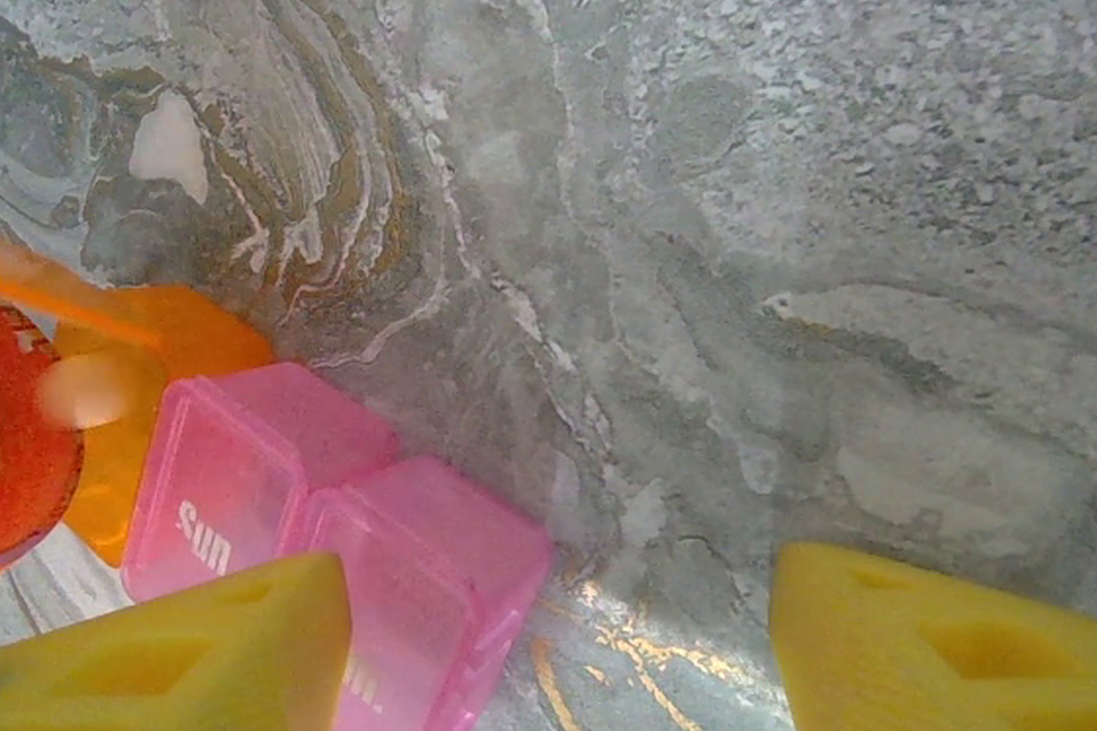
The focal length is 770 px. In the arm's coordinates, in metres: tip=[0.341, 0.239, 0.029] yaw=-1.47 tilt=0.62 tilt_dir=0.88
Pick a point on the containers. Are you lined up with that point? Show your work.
Containers: pixel (318, 530)
Where the gripper would land if it went straight down: (604, 548)
Offset right in the image ≈ -0.030 m
Offset up in the image ≈ 0.005 m
Image right, in the arm's axes = (cos(yaw), sin(yaw)) = (cos(-1.47), sin(-1.47)) = (0.101, -0.995)
Image up, in the arm's axes = (-sin(yaw), cos(yaw)) = (0.995, 0.101)
Move = offset right * image right + offset up * image up = -0.030 * (0.101, -0.995) + 0.005 * (0.995, 0.101) = (0.002, 0.030) m
Target = tip + move = (0.341, 0.239) + (0.002, 0.030) = (0.343, 0.269) m
Distance to move = sqrt(0.002^2 + 0.030^2) = 0.030 m
Lined up (within 0.02 m)? 0.030 >= 0.02, so no
